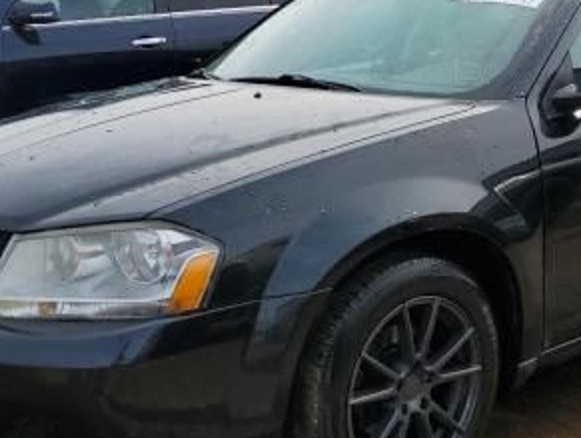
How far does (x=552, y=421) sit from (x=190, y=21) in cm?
414

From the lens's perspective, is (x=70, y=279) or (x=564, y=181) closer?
(x=70, y=279)

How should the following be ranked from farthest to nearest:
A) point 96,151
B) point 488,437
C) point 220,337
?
point 488,437
point 96,151
point 220,337

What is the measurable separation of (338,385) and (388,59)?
127 cm

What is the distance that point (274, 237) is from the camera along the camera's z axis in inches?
97.0

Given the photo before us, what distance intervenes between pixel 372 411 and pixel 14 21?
173 inches

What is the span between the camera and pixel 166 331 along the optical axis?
233 centimetres

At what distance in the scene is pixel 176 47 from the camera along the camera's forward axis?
6.71m

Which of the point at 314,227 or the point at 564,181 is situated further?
the point at 564,181

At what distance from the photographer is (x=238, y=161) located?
264 cm

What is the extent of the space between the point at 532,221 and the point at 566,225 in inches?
6.2

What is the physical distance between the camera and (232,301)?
2390mm

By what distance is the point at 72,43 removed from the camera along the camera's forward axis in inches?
256

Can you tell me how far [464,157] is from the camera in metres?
2.84

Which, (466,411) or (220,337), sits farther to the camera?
(466,411)

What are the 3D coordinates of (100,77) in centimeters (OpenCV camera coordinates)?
(-116, -87, 655)

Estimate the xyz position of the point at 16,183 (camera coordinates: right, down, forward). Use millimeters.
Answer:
(-684, -89, 2681)

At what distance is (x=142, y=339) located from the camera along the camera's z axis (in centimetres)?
232

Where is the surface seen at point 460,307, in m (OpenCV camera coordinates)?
(0.46, 0.24, 2.84)

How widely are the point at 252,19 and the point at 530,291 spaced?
4337 millimetres

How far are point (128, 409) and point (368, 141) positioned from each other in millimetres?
939

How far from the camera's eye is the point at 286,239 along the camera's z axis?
248 cm

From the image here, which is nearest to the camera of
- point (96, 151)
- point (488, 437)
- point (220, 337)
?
point (220, 337)
